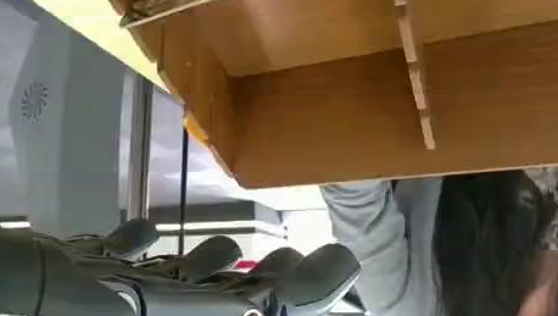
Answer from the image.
1. please estimate depth for the box at (535, 84)
A) 465 mm
B) 656 mm
C) 234 mm
D) 330 mm
C
2. What distance separates the surface at (436, 84) from the camera?
A) 246 mm
B) 588 mm
C) 909 mm
D) 381 mm
A
3. At what distance from the camera does the surface at (403, 121) appear?
A) 161 mm
B) 247 mm
C) 104 mm
B
4. Let me know the depth of the surface at (255, 51).
A) 153 mm
B) 264 mm
B
